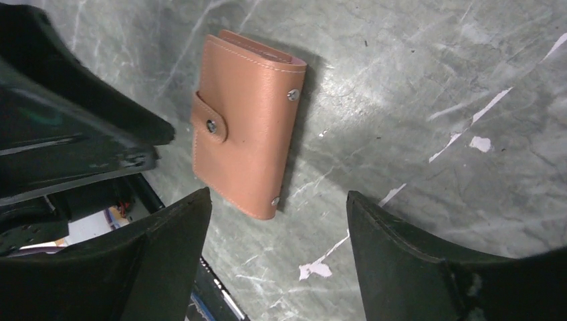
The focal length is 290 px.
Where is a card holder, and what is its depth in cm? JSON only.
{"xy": [253, 76], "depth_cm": 15.4}
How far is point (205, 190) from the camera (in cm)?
14.4
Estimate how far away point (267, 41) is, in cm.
16.8
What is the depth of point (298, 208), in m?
0.193
